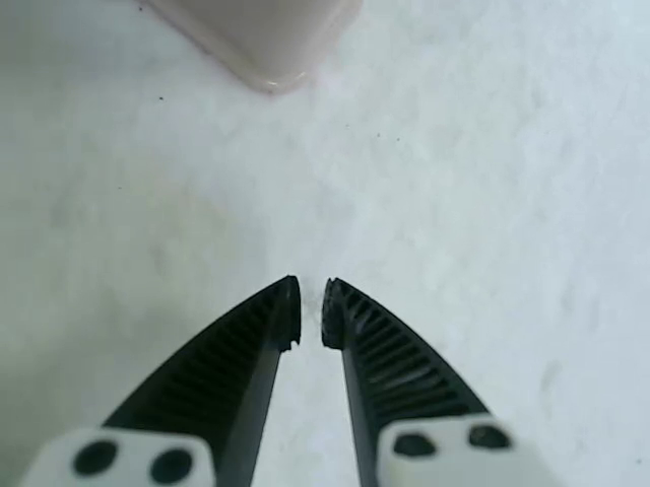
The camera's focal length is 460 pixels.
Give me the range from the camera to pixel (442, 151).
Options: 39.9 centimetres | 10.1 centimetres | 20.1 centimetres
20.1 centimetres
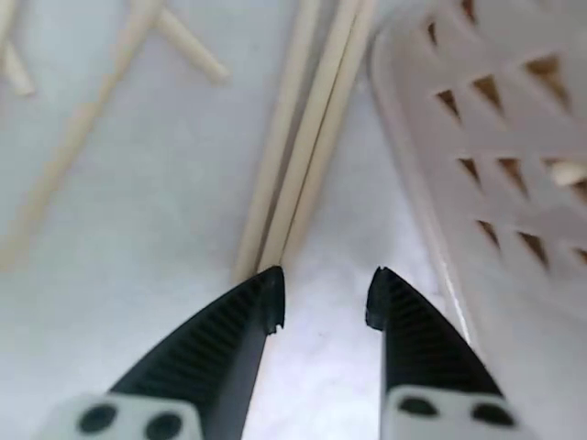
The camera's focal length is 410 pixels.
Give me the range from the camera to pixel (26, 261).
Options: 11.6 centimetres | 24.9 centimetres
11.6 centimetres
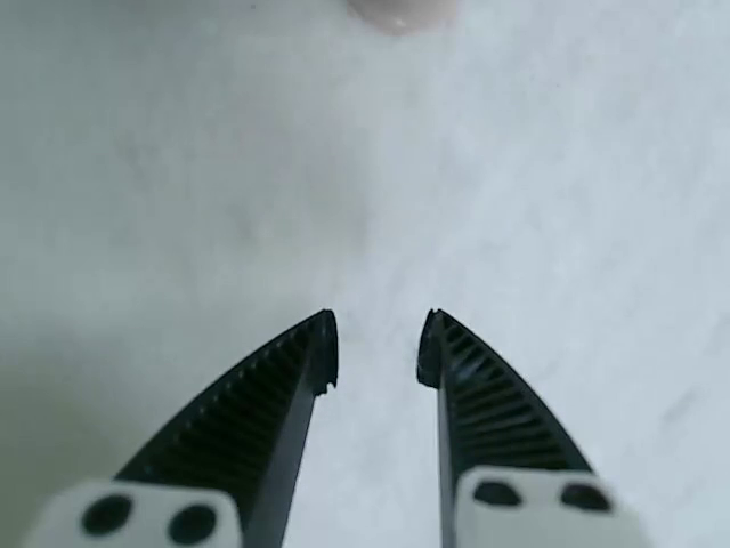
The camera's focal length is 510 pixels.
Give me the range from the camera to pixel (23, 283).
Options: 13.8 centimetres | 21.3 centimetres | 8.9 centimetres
13.8 centimetres
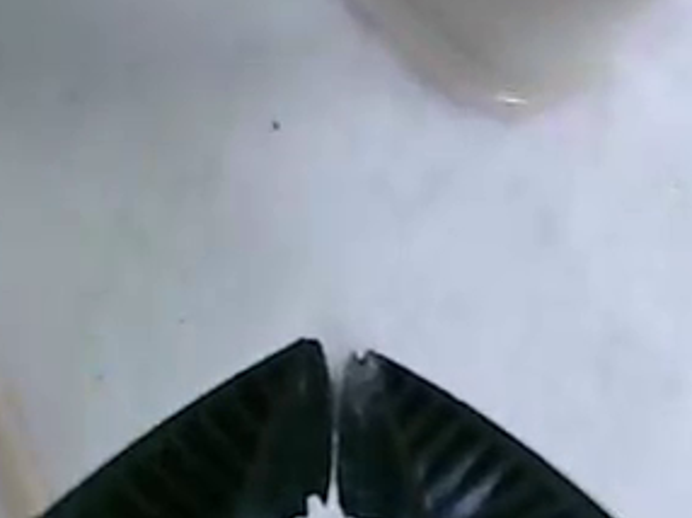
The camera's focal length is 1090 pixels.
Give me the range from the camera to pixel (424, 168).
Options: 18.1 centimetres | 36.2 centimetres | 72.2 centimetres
18.1 centimetres
